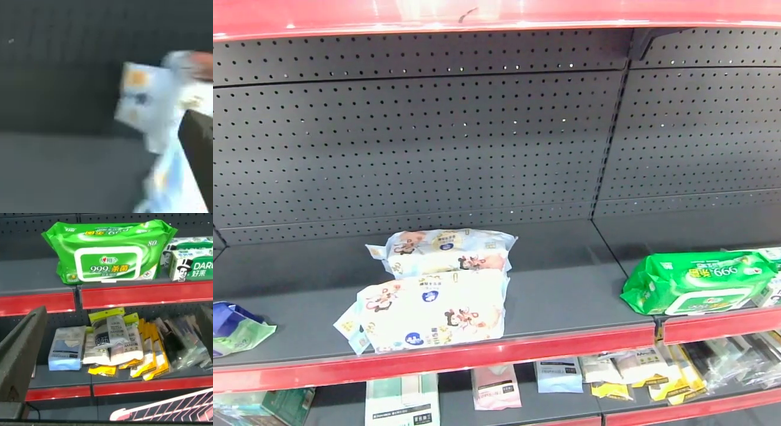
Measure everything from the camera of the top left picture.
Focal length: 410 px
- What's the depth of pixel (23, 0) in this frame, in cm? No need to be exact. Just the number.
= 55
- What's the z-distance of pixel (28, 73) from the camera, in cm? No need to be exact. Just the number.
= 57
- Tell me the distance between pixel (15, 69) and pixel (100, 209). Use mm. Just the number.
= 252
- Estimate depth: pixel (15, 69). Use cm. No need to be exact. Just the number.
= 57
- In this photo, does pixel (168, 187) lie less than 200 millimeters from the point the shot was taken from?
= no
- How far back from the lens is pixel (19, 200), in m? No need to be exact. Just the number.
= 0.40
